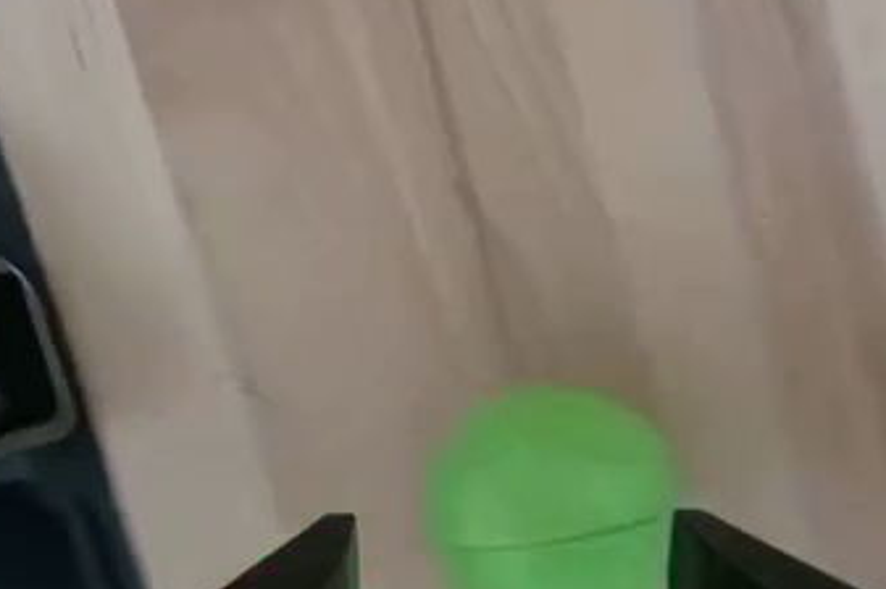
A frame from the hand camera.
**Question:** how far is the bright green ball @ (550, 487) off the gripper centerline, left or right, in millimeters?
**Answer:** Right by 10 mm

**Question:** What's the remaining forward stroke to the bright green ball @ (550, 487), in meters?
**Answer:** 0.034 m

